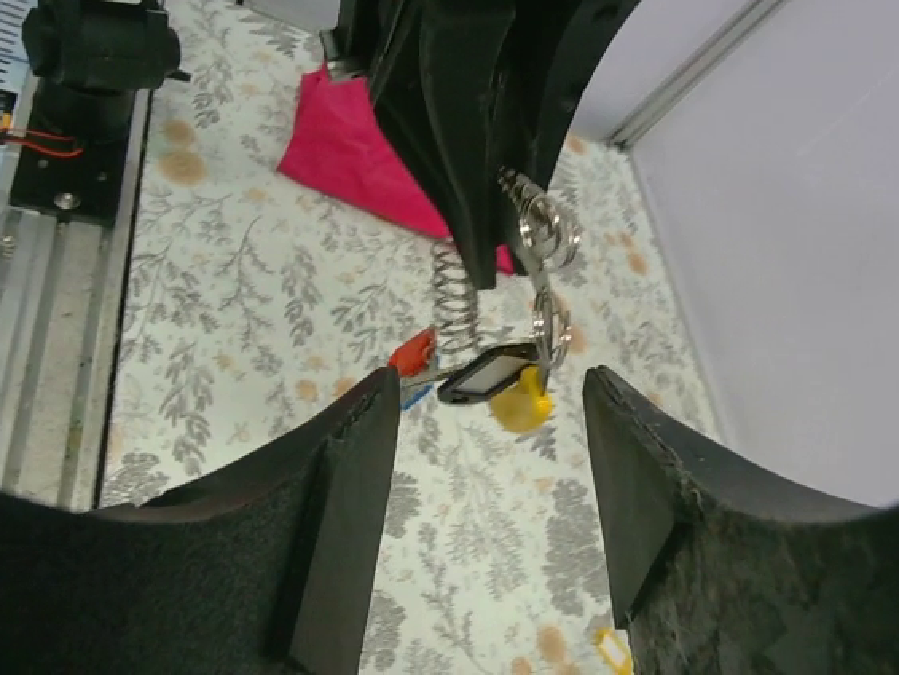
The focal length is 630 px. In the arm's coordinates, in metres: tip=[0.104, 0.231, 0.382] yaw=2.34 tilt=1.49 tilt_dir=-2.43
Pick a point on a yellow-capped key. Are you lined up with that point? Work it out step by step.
Yellow-capped key: at (520, 407)
Spot straight below the gripper: (189, 599)
Error right in the image ≈ 0.039 m
Error up in the image ≈ 0.020 m
Image right, in the arm's axes = (cos(yaw), sin(yaw)) = (cos(2.34), sin(2.34)) = (-0.696, 0.718)
Image up, in the arm's axes = (-sin(yaw), cos(yaw)) = (-0.718, -0.696)
Move = error right × image right + error up × image up = 0.039 × (-0.696, 0.718) + 0.020 × (-0.718, -0.696) = (-0.042, 0.014) m
Target = tip + move = (0.104, 0.231) + (-0.042, 0.014) = (0.062, 0.245) m
Distance to move = √((-0.042)² + 0.014²) = 0.044 m
Lined up (within 0.02 m)? 0.044 ≥ 0.02, so no
